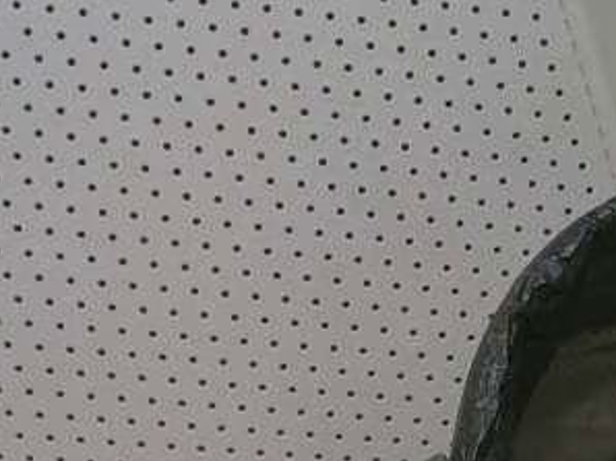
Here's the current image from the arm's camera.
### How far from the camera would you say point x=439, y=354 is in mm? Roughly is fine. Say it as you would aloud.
Five hundred seven millimetres

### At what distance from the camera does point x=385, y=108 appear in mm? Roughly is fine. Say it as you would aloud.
Four hundred ninety-six millimetres

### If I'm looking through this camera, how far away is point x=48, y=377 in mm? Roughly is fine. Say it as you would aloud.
Five hundred nineteen millimetres

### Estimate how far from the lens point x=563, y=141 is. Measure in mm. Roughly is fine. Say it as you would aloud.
Four hundred ninety-four millimetres

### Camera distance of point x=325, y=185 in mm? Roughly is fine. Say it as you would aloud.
Five hundred one millimetres

